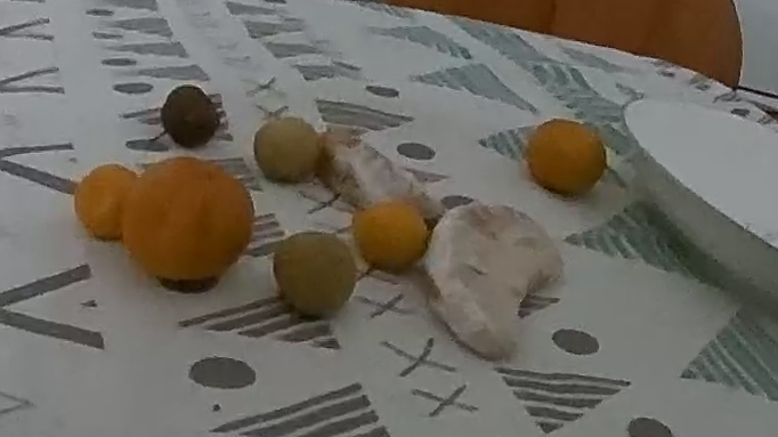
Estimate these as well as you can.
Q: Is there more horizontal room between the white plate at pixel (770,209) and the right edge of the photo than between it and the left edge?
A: No.
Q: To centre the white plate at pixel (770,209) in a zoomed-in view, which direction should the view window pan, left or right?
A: Right.
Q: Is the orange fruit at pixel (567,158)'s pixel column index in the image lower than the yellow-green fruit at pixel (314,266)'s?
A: No.
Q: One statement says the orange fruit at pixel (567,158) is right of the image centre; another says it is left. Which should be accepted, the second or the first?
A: The first.
